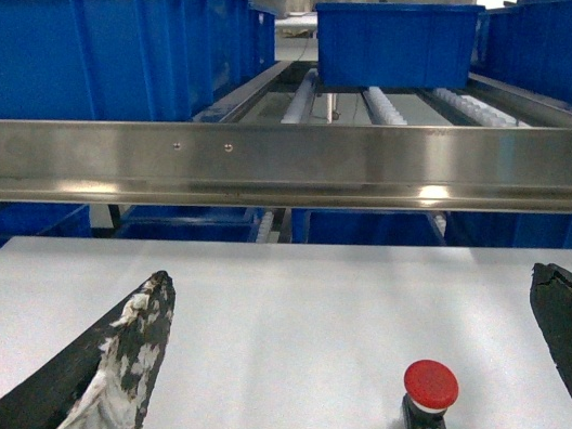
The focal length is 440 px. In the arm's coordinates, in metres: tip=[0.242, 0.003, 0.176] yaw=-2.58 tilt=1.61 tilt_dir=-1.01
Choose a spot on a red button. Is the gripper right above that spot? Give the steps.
Red button: at (431, 392)
Where the gripper would land: below the picture
Error right in the picture ≈ 0.070 m
Error up in the picture ≈ 0.118 m
Picture right, in the arm's axes = (cos(yaw), sin(yaw)) = (cos(-2.58), sin(-2.58)) = (-0.846, -0.533)
Picture up, in the arm's axes = (-sin(yaw), cos(yaw)) = (0.533, -0.846)
Move = error right · picture right + error up · picture up = 0.070 · (-0.846, -0.533) + 0.118 · (0.533, -0.846) = (0.004, -0.137) m
Target = tip + move = (0.242, 0.003) + (0.004, -0.137) = (0.246, -0.134) m
Distance to move = √(0.004² + (-0.137)²) = 0.137 m
Lined up (within 0.02 m)? 0.137 ≥ 0.02, so no
